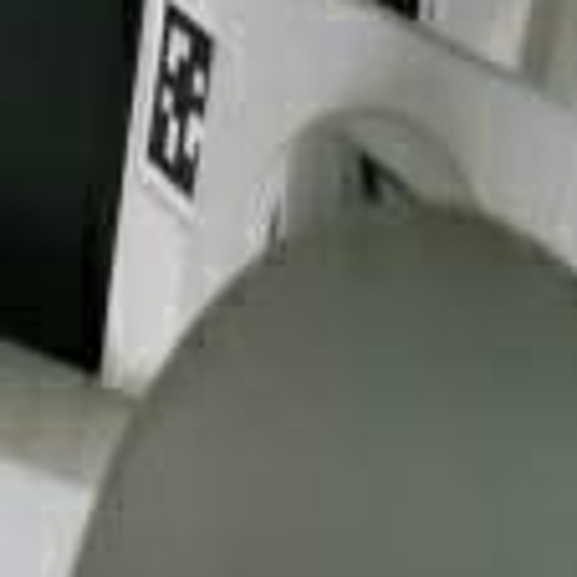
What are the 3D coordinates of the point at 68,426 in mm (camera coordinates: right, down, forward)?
(-48, 17, 179)

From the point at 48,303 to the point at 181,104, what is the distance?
0.156ft

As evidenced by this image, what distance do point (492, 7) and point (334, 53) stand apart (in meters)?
0.058

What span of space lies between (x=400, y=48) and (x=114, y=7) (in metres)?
0.083

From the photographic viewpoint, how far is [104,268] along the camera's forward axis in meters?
0.192

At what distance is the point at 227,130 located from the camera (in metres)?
0.124

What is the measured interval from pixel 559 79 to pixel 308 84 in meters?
0.072

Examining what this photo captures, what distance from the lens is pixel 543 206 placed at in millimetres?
126

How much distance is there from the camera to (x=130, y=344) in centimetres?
18.7

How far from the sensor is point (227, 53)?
12.2 centimetres

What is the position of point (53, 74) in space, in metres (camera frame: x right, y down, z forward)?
(-0.052, -0.027, 0.183)

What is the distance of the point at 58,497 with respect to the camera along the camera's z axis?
170 mm

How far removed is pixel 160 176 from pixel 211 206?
52 mm

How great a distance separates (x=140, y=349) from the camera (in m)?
0.187

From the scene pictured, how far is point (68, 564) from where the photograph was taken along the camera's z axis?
17.3 centimetres

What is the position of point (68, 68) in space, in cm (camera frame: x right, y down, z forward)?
(-4.9, -2.8, 18.3)

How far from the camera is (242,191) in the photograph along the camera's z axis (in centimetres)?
12.5
